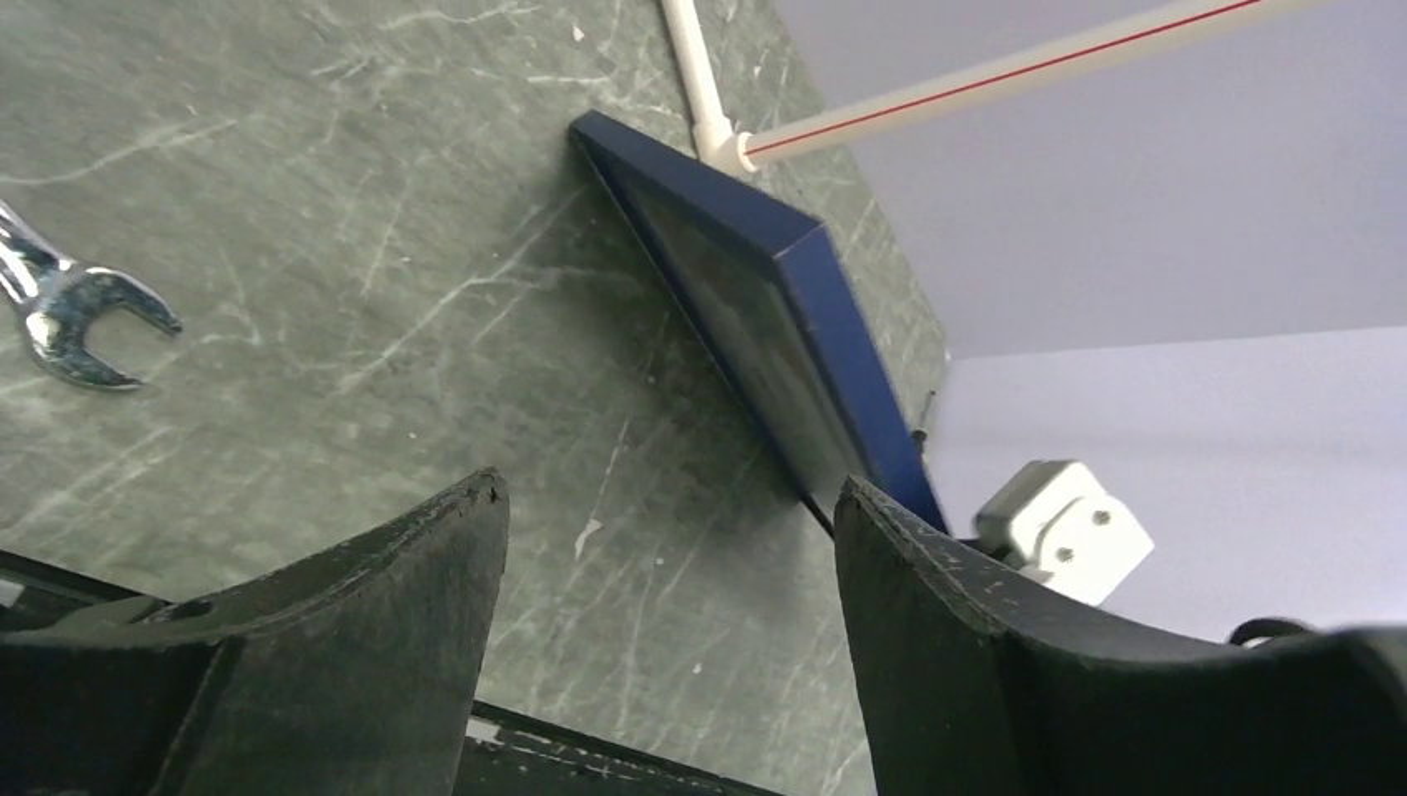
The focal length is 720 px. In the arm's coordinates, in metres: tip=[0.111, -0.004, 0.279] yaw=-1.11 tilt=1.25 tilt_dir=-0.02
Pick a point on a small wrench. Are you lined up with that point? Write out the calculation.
Small wrench: pixel (60, 291)
Spot straight below the gripper: (175, 475)
Gap right in the picture ≈ -0.045 m
Gap up in the picture ≈ 0.071 m
Picture right, in the arm's axes = (cos(yaw), sin(yaw)) = (cos(-1.11), sin(-1.11)) = (0.445, -0.896)
Picture up, in the arm's axes = (-sin(yaw), cos(yaw)) = (0.896, 0.445)
Move = gap right × picture right + gap up × picture up = -0.045 × (0.445, -0.896) + 0.071 × (0.896, 0.445) = (0.044, 0.072) m
Goal = tip + move = (0.111, -0.004) + (0.044, 0.072) = (0.155, 0.068) m
Length of the move = √(0.044² + 0.072²) = 0.084 m
Lined up (within 0.02 m)? 0.084 ≥ 0.02, so no
